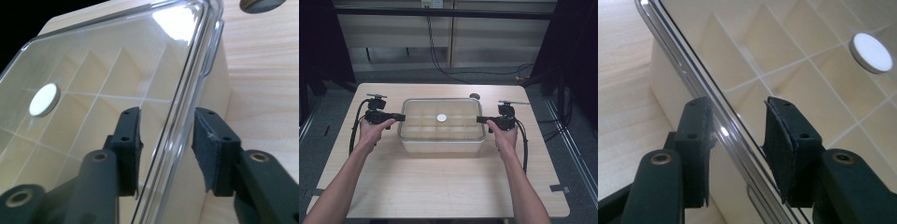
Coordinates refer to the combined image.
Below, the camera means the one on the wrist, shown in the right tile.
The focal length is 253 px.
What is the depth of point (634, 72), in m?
0.200
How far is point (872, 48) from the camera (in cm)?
24.3
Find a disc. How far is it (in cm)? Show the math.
Pixel: (872, 52)
Edges: (853, 36), (887, 70)
Span in pixels = √((887 − 853)² + (70 − 36)²) = 48 px
True span ≈ 4.5 cm
Distance from the camera = focal length × true span / span in pixels = 253 × 4.5 / 48 = 23.7 cm
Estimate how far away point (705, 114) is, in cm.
8.9
